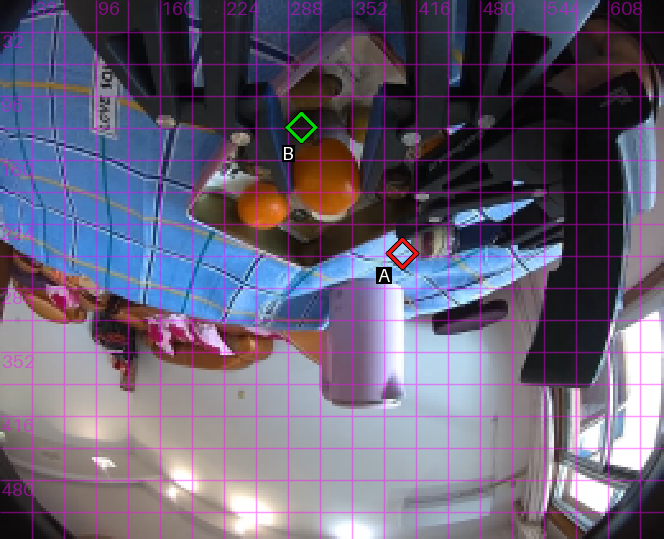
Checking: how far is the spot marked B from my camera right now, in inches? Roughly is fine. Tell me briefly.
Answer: Its depth is about 6 inches.
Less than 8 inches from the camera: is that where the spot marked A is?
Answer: No
